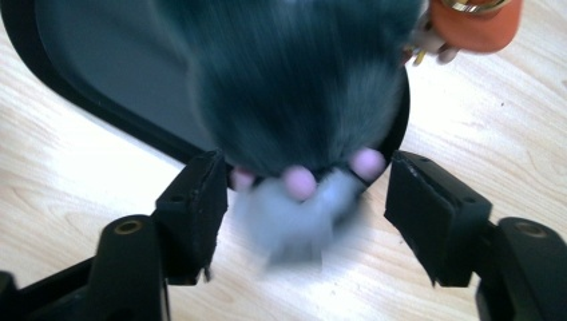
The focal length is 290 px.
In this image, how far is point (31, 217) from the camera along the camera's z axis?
238 millimetres

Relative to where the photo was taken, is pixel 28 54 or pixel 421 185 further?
pixel 28 54

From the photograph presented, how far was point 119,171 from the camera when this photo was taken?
236 mm

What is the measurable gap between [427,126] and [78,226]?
0.982ft

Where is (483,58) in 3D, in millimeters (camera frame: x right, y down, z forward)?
(161, -82, 232)

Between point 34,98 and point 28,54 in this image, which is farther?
point 34,98

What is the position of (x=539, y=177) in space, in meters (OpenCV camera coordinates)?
(0.216, 0.014, 0.243)

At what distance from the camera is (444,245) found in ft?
0.239

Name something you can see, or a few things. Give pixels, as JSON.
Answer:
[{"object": "fuzzy toy", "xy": [301, 100]}]

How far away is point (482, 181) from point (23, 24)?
1.219 ft

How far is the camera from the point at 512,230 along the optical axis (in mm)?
64

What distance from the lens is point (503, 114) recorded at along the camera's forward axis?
237 mm

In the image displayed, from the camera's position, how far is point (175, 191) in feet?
0.240

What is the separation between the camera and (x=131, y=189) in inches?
9.33

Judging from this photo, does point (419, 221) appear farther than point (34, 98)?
No

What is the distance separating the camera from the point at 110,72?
22.5 centimetres

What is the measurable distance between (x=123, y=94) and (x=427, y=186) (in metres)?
0.228

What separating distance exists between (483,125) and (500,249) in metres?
0.215
